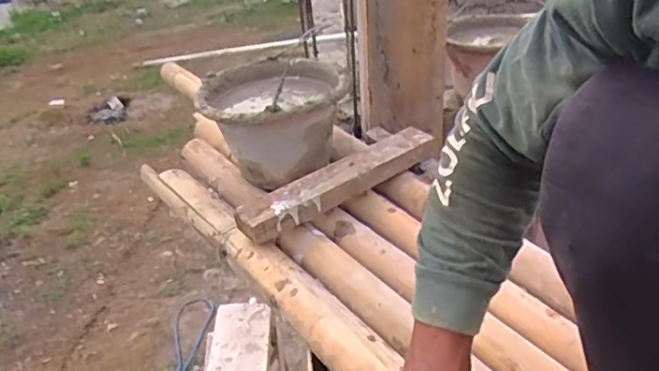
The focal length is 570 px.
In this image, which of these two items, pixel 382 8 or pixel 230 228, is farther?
pixel 382 8

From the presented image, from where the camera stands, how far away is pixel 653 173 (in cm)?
23.1

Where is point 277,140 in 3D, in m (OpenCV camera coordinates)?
(-0.080, -0.070, 0.889)

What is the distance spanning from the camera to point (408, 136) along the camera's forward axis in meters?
0.974

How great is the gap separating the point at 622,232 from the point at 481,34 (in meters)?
1.189

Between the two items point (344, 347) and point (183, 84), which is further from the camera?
point (183, 84)

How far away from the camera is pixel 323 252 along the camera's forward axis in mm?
832

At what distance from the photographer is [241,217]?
2.683 ft

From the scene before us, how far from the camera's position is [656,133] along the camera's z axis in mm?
231

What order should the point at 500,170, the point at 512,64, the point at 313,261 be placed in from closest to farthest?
the point at 512,64, the point at 500,170, the point at 313,261

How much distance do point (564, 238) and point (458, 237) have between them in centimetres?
17.4

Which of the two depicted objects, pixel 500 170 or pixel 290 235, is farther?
pixel 290 235

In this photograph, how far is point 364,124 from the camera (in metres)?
1.267

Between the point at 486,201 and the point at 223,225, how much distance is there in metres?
0.546

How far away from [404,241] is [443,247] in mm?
448

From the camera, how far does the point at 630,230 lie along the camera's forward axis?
0.787ft

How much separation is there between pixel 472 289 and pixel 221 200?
1.973ft

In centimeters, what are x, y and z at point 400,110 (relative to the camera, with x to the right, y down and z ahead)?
(15.6, -16.6, 126.7)

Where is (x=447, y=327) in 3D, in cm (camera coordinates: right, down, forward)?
(9.2, 11.0, 44.6)

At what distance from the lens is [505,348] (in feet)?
2.144

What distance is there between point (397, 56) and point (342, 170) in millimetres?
410

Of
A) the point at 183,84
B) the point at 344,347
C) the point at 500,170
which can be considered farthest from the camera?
the point at 183,84

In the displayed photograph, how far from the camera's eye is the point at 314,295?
732 mm
